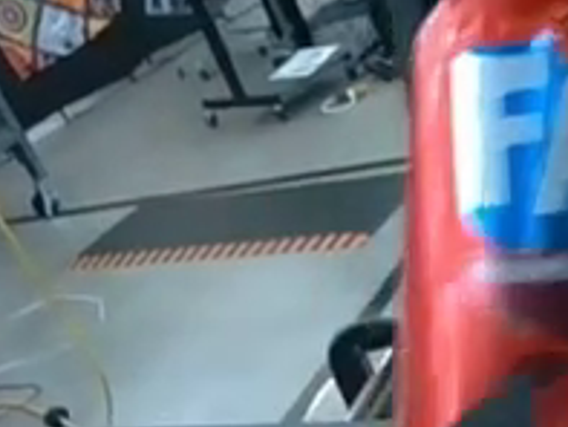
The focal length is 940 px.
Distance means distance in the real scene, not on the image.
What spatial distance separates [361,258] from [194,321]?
537mm

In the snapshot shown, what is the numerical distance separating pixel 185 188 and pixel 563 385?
3.96m

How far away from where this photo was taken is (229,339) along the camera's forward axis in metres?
2.76

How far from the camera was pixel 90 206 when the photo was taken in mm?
4437

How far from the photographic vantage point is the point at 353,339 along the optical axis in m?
0.69

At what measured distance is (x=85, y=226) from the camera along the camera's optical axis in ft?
13.74

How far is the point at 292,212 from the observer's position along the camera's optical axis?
11.195 ft

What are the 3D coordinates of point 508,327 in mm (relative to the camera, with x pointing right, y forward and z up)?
(42, 172, -21)

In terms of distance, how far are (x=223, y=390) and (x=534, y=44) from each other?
2.40m

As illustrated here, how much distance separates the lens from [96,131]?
5559 mm

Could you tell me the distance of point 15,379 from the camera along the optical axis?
10.238 feet

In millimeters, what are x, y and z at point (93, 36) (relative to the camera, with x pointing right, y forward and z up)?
(-1059, 5958, 1034)

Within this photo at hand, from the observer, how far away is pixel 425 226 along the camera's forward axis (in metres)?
0.19

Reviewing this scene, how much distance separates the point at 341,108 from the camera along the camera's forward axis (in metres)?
4.27

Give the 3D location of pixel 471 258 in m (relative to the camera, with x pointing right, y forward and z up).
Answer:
(0.036, 0.178, -0.009)
